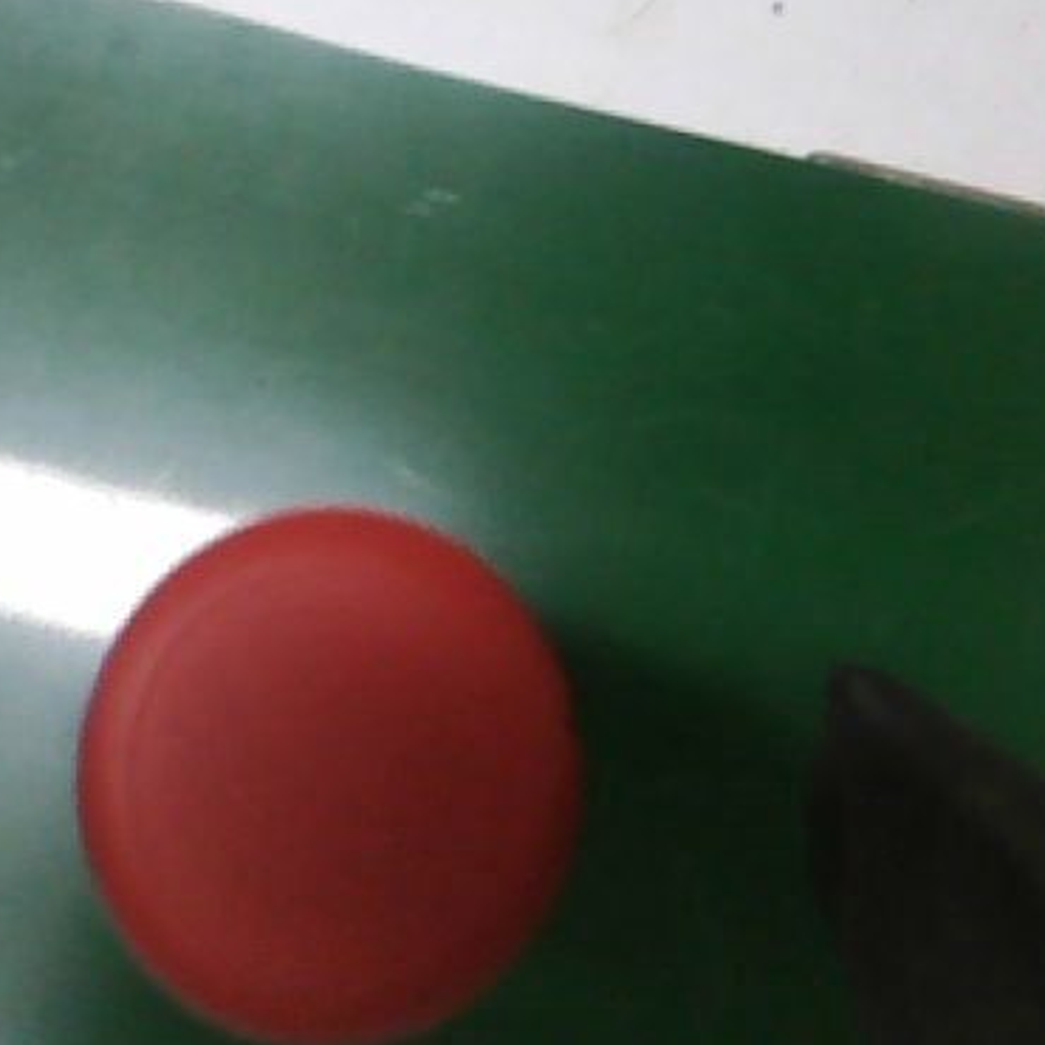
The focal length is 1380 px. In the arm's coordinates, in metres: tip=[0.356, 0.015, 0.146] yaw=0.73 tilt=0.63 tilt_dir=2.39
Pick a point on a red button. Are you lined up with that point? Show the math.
Red button: pixel (334, 761)
Spot straight below the gripper: (379, 789)
Offset right in the image ≈ -0.002 m
Offset up in the image ≈ 0.002 m
Image right, in the arm's axes = (cos(yaw), sin(yaw)) = (cos(0.73), sin(0.73)) = (0.745, 0.667)
Image up, in the arm's axes = (-sin(yaw), cos(yaw)) = (-0.667, 0.745)
Move = offset right × image right + offset up × image up = -0.002 × (0.745, 0.667) + 0.002 × (-0.667, 0.745) = (-0.003, 0.000) m
Target = tip + move = (0.356, 0.015) + (-0.003, 0.000) = (0.353, 0.015) m
Distance to move = √((-0.003)² + 0.000²) = 0.003 m
Lined up (within 0.02 m)? 0.003 < 0.02, so yes
